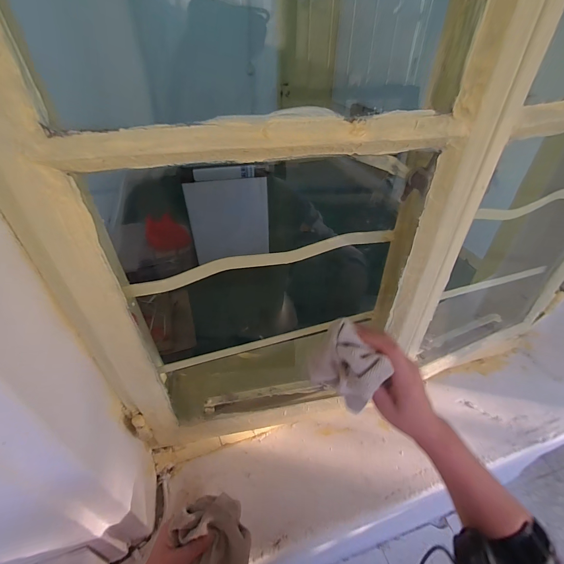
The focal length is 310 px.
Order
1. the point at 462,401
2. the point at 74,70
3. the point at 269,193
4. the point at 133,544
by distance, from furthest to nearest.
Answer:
the point at 269,193 > the point at 74,70 > the point at 462,401 > the point at 133,544

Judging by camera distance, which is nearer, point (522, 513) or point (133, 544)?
point (522, 513)

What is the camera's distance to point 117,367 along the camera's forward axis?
388mm

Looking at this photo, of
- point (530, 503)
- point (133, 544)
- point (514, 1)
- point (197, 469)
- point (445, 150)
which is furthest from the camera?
point (530, 503)

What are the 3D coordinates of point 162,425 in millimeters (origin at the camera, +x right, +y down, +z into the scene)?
(-187, 226, 483)

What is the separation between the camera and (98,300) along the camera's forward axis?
0.323m

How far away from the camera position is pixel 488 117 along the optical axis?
0.892 ft

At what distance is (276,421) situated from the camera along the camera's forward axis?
547 mm

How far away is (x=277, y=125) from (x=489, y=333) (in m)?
0.661

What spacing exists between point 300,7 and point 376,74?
27.78 inches

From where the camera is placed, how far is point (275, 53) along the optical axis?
6.789 feet

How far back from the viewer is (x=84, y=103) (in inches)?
61.37

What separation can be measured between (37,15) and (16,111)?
1645 mm

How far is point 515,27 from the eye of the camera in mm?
228

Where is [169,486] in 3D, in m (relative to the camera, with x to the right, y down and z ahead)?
(-0.199, 0.362, 0.544)

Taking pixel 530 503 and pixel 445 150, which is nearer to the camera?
pixel 445 150

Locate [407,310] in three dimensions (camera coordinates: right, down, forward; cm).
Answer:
(17.4, 4.0, 42.5)

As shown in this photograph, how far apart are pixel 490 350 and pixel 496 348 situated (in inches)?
1.10

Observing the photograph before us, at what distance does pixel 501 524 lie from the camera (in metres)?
0.324

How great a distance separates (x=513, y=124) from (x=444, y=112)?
3.16 inches

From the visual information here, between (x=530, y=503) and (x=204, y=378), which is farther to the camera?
(x=530, y=503)

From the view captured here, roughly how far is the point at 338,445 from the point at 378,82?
248.2 centimetres

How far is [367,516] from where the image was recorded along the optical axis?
20.68 inches
